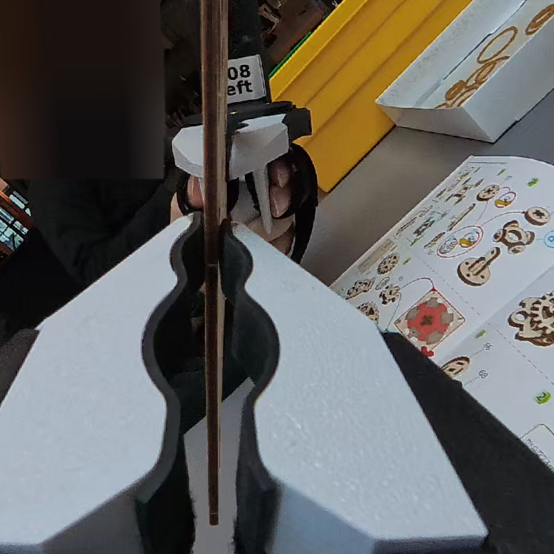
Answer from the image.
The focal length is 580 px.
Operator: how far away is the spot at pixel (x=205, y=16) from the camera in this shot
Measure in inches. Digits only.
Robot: 4.7
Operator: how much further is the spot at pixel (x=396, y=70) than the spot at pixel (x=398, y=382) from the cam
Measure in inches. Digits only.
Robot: 17.8
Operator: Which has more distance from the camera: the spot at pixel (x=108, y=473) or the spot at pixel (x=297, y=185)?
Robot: spot at pixel (x=297, y=185)
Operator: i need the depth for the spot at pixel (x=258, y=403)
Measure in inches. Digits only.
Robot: 3.3
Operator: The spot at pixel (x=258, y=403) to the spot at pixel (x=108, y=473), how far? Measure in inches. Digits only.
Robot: 0.9
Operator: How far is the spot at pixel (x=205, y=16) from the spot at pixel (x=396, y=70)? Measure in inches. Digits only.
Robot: 18.0
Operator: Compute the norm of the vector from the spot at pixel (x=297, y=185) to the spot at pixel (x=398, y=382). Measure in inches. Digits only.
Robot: 10.4
